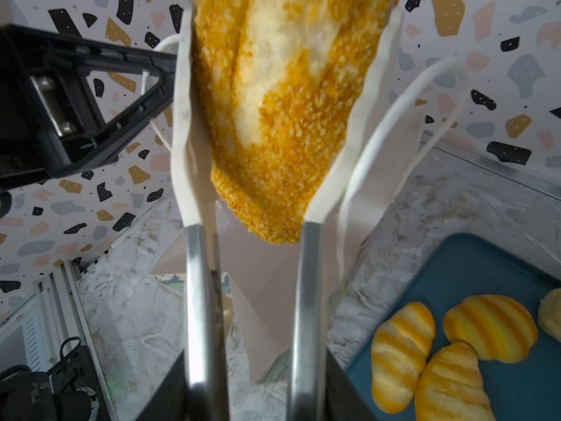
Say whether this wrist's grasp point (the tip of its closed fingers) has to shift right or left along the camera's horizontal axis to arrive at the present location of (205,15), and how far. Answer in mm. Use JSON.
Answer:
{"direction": "left", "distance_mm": 17}

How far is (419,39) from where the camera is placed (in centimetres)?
40.9

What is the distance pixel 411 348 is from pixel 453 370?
41mm

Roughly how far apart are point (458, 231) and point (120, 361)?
0.604 metres

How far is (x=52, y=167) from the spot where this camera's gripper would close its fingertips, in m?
0.130

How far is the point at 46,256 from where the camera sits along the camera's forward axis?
0.482m

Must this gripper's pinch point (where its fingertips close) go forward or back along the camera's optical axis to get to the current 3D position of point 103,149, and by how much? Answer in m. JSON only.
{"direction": "forward", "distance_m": 0.023}

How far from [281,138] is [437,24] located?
0.437 metres

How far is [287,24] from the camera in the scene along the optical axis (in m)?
0.080

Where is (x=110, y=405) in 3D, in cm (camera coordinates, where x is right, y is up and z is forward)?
(-28.0, -29.9, 36.0)

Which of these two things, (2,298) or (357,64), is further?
(2,298)

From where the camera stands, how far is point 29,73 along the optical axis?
9.5cm

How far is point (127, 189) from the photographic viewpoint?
0.542 meters

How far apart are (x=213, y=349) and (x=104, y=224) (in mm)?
634

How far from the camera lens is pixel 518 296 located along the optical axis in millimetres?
350

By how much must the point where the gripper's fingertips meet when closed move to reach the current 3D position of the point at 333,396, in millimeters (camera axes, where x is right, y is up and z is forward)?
(24, 3, -29)

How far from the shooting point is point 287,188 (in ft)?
0.354

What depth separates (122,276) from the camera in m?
0.471

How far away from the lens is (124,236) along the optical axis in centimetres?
52.6

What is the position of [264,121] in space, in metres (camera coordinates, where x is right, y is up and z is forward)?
(-0.007, 0.033, 0.094)

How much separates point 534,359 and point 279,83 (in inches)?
17.05

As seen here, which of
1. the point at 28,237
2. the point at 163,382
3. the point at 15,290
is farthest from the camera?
the point at 15,290

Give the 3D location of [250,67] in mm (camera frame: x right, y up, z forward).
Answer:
(-12, 50, 87)

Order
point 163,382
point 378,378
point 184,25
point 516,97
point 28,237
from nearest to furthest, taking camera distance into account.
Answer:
point 163,382 → point 184,25 → point 378,378 → point 516,97 → point 28,237

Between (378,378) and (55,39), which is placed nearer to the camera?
(55,39)

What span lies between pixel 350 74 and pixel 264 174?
0.048 meters

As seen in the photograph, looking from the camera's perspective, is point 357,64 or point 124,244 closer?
point 357,64
